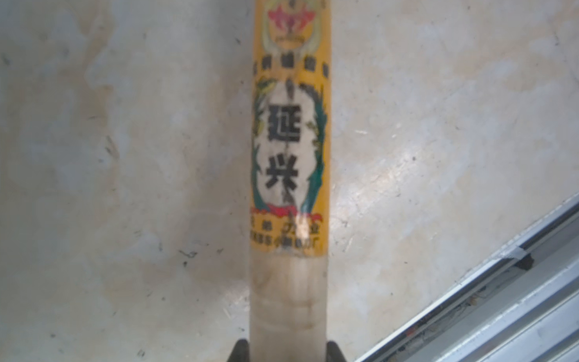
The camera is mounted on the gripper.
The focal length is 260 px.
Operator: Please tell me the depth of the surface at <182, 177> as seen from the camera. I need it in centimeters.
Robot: about 10.3 centimetres
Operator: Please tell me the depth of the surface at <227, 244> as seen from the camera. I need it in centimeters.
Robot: about 11.0 centimetres
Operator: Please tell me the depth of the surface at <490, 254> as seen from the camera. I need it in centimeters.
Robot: about 13.2 centimetres
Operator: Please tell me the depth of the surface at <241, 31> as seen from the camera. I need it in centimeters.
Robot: about 9.8 centimetres
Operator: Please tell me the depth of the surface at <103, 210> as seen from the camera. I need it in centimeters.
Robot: about 10.0 centimetres
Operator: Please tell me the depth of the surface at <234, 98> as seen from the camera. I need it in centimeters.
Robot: about 10.1 centimetres
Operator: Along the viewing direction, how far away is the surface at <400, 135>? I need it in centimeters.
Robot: about 11.5 centimetres
